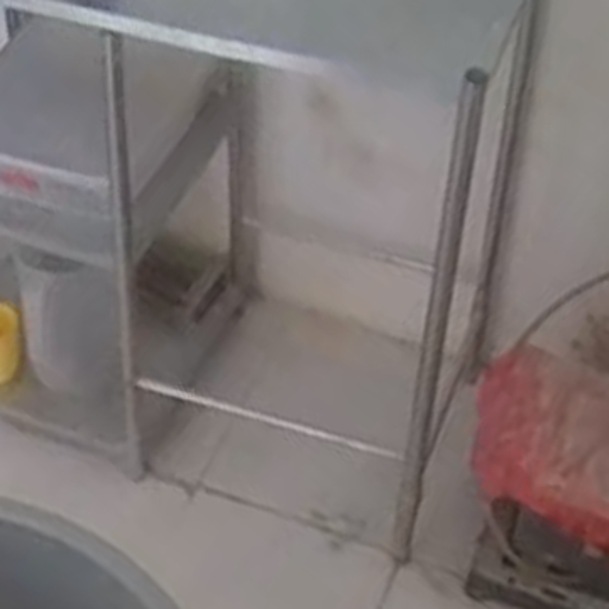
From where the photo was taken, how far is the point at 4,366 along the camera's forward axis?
1.903m

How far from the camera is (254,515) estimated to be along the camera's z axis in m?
1.872

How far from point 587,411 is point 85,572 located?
1.041 metres

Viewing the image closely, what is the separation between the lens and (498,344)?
6.462ft

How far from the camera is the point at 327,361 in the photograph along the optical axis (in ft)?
6.997

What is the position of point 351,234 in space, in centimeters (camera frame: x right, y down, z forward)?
(6.9, -10.5, 197.3)

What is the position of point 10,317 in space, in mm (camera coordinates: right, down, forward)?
(-413, 18, 1856)

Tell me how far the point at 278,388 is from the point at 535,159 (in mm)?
552

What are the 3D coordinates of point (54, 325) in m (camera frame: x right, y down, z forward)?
(-0.345, 0.030, 1.830)

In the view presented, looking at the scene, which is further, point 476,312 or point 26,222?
point 476,312

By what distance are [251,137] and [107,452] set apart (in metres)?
0.494

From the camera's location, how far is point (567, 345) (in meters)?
1.953

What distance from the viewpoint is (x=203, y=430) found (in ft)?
5.989

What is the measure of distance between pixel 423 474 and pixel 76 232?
0.539 meters

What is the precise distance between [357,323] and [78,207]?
59.6 cm

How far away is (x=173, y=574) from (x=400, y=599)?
0.336 meters

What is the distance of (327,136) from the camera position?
6.138ft

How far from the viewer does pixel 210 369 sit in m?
2.020

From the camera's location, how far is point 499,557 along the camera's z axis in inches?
69.05

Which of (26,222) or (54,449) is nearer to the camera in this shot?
(26,222)
